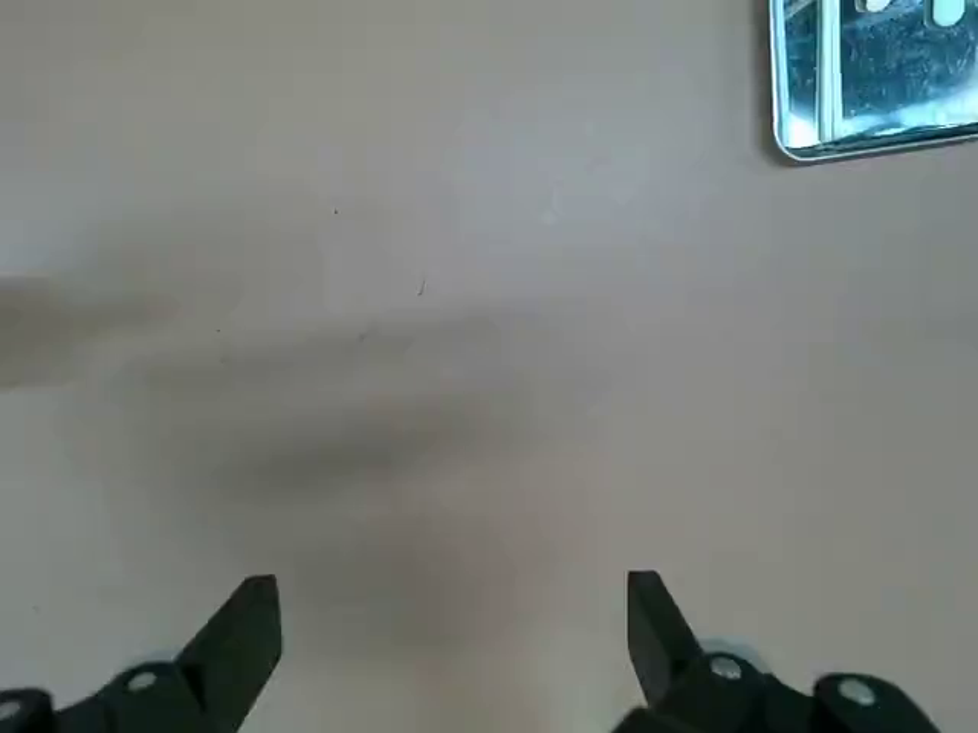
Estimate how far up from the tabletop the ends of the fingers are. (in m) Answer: 0.388 meters
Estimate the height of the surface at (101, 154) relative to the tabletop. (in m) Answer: 0.000 meters
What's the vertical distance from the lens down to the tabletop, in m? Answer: 0.530 meters
